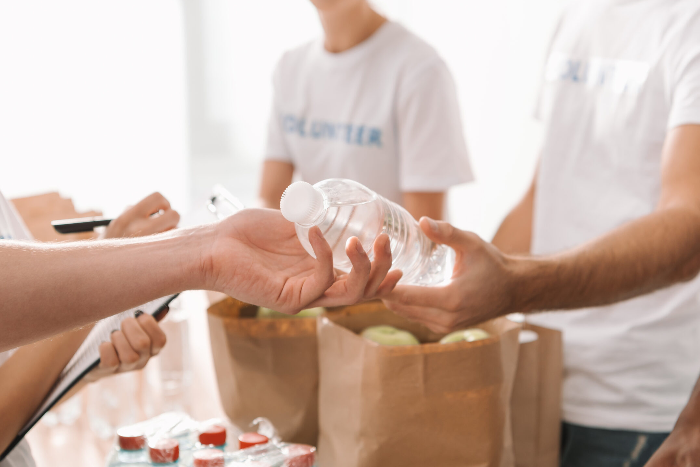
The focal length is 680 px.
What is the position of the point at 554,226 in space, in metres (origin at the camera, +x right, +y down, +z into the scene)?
(0.43, -0.01, 1.43)

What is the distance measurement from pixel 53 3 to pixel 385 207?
326cm

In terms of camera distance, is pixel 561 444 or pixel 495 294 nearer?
pixel 495 294

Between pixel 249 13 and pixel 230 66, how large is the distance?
1.11 feet

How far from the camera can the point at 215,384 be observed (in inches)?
59.9

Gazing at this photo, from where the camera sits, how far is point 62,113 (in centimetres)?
370

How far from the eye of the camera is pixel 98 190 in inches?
150

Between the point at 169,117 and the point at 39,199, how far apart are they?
275cm

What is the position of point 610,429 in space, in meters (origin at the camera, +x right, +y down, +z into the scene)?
(0.47, 0.36, 1.23)

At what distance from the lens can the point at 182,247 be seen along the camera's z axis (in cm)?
81

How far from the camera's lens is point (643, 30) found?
1.27 m

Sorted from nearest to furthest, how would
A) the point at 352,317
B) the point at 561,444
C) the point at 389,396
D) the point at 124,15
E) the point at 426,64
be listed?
the point at 389,396
the point at 352,317
the point at 561,444
the point at 426,64
the point at 124,15

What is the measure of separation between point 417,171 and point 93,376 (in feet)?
2.70

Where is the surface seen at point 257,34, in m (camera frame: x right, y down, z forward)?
(-0.56, -1.21, 4.18)

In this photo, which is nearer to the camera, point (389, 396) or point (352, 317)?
point (389, 396)

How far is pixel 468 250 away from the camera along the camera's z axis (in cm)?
91

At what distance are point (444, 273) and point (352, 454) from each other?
319mm

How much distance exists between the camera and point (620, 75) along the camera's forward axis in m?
1.29

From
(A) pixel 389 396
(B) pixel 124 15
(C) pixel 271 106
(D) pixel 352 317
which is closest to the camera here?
(A) pixel 389 396

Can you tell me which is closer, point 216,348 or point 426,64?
point 216,348

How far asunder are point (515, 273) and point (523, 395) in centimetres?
21

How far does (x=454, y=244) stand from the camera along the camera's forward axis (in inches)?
35.1

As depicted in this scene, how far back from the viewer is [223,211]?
3.53ft
